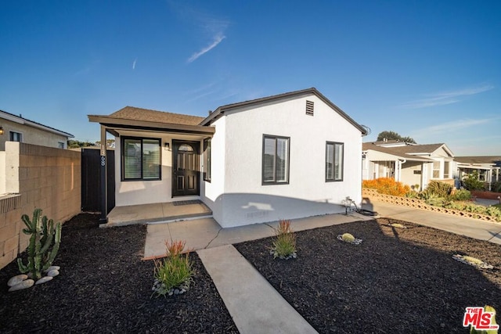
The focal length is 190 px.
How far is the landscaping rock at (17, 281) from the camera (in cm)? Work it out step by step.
Endpoints: (7, 284), (27, 275)
True span ≈ 31.6 cm
Span in pixels = sqrt((27 - 7)^2 + (284 - 275)^2) = 22 px
Distance from the camera = focal length * true span / span in pixels = 190 * 31.6 / 22 = 272.9 cm
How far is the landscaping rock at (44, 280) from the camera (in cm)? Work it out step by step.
Endpoints: (34, 283), (52, 276)
True span ≈ 29.2 cm
Span in pixels = sqrt((52 - 34)^2 + (283 - 276)^2) = 19 px
Distance from the camera = focal length * true span / span in pixels = 190 * 29.2 / 19 = 292.0 cm
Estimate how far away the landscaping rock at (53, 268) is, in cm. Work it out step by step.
Endpoints: (45, 270), (60, 267)
True span ≈ 25.3 cm
Span in pixels = sqrt((60 - 45)^2 + (270 - 267)^2) = 15 px
Distance from the camera = focal length * true span / span in pixels = 190 * 25.3 / 15 = 320.5 cm
